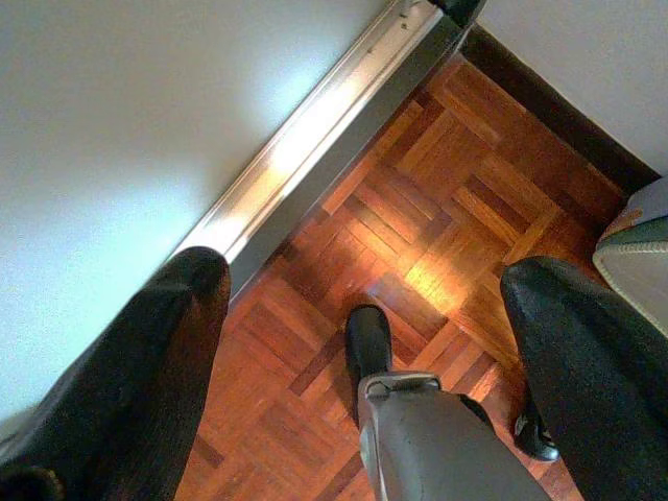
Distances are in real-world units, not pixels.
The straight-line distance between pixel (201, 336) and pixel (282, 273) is 58.5 centimetres.
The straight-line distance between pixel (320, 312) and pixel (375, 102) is 32.4 centimetres.
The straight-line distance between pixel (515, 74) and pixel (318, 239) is 40.2 centimetres.
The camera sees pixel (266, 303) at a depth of 65.6 centimetres.
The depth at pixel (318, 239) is 66.6 centimetres.
